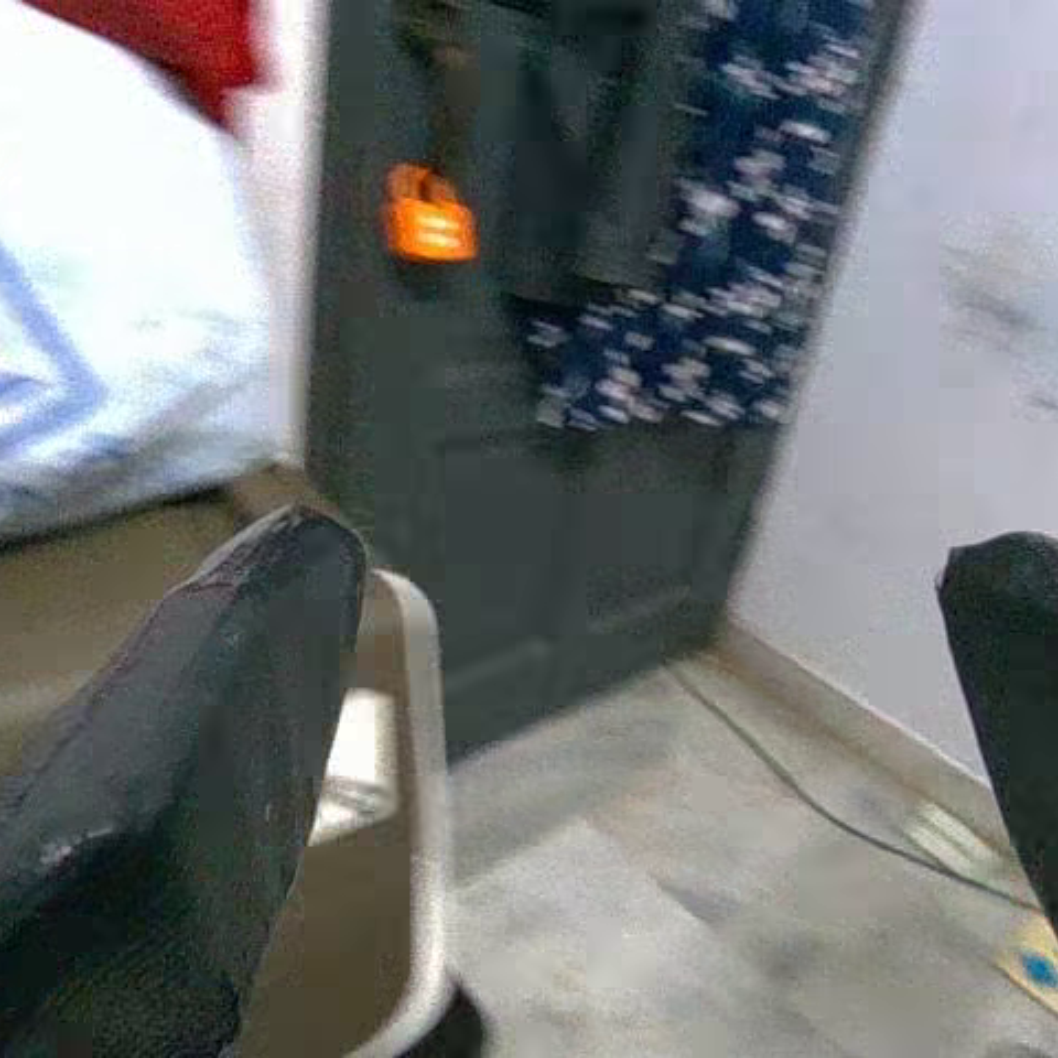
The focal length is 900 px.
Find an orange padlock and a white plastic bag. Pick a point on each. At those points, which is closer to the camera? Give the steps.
Orange padlock: pixel (426, 219), depth ~ 78.6 cm
White plastic bag: pixel (73, 303), depth ~ 33.2 cm
Comparison: 33.2 < 78.6
Closer: white plastic bag
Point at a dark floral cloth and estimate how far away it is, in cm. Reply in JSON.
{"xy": [706, 347], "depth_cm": 105.8}
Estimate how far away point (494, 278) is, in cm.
89.8
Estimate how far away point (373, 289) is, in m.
0.818
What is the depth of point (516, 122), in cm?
83.4
